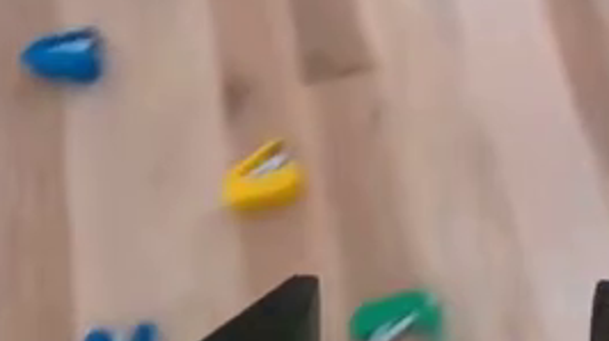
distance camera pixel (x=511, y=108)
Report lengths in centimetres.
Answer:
36.0 cm
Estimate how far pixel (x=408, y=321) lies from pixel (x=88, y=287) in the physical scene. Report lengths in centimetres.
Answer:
16.2 cm
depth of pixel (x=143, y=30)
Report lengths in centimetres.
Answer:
42.6 cm
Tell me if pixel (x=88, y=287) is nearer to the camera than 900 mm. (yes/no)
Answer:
Yes
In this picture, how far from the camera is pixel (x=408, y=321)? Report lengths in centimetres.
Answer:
32.4 cm
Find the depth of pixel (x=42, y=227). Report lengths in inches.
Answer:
15.6 in
